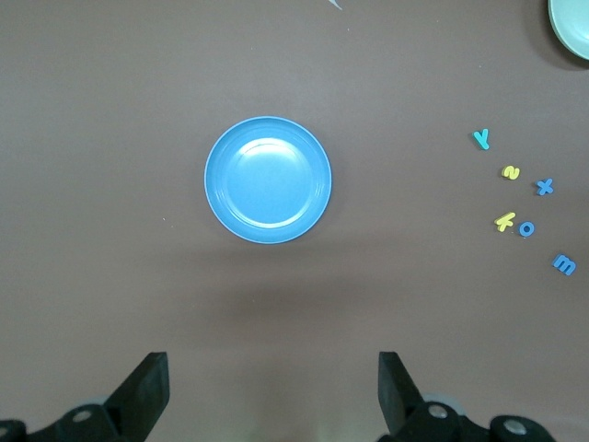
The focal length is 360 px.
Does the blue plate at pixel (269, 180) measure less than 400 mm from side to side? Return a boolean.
True
